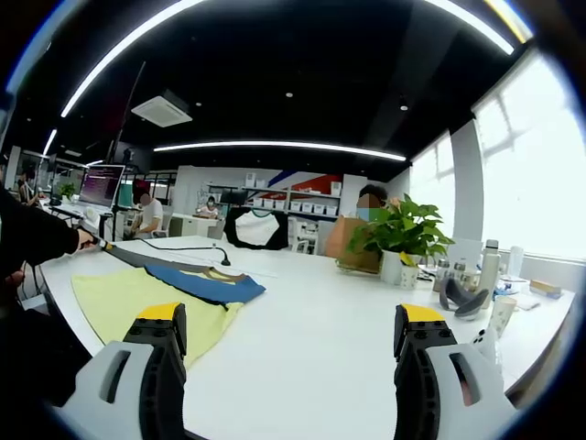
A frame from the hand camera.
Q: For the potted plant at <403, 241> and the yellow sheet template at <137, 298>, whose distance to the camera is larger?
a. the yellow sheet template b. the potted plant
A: b
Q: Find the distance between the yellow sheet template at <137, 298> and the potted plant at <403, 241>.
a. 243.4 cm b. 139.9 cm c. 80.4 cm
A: c
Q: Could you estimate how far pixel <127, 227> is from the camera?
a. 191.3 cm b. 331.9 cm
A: a
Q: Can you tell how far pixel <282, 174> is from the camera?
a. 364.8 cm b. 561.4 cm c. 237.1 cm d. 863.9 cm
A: b
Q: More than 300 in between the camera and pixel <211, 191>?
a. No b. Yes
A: a
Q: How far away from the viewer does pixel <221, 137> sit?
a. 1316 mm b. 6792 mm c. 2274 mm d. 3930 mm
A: d
